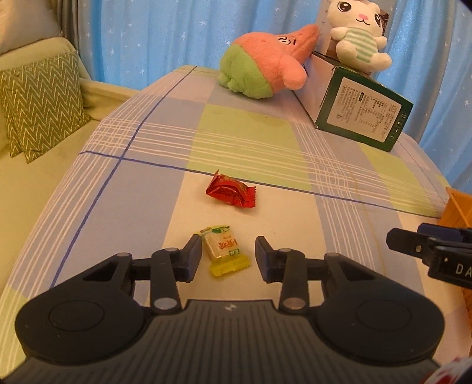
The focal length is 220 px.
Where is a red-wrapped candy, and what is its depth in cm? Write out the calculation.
Position in the image: (225, 188)
Edge pixels: (210, 182), (255, 201)
Span in the image = √((255 - 210)² + (201 - 182)²) = 49 px
Actual span ≈ 4.5 cm
Distance = focal length × actual span / span in the image = 220 × 4.5 / 49 = 20.2 cm
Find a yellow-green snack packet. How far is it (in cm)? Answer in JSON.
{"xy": [221, 245], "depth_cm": 16.4}
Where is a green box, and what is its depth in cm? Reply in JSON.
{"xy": [345, 103], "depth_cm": 33.3}
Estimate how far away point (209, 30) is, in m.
0.626
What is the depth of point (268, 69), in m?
0.354
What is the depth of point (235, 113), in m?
0.347
